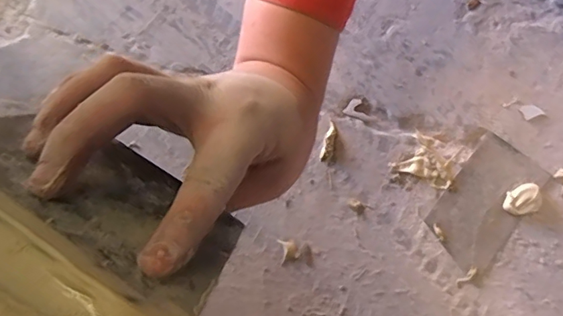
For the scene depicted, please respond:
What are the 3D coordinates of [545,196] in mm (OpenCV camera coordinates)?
(258, 38, 439)

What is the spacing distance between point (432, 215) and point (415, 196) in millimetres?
25

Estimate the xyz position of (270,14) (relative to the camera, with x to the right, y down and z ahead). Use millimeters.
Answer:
(-6, -88, 292)

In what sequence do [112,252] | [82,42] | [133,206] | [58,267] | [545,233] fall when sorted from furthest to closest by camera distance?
[82,42] → [545,233] → [133,206] → [112,252] → [58,267]

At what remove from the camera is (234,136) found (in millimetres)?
230

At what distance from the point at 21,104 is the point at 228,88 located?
1.221 feet

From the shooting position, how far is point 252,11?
0.30 meters

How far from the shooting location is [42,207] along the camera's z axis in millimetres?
195

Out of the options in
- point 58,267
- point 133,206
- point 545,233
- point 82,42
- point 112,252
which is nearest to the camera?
point 58,267

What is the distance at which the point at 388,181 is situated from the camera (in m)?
0.47

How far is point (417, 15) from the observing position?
48.8 centimetres

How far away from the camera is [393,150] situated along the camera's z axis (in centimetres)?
47.2

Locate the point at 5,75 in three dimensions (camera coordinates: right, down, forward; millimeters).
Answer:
(-287, -89, 559)

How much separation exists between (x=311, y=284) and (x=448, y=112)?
0.22 metres

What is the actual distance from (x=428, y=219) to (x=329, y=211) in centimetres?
9.8

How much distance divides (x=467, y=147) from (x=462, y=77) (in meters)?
0.07

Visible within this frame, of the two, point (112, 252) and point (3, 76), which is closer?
point (112, 252)

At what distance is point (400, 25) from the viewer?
49.1cm

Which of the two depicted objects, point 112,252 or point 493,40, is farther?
point 493,40

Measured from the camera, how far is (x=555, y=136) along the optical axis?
0.45 meters

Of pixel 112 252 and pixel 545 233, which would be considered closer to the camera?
pixel 112 252

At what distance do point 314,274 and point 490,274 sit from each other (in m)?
0.17

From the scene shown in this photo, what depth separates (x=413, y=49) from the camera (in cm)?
48.1
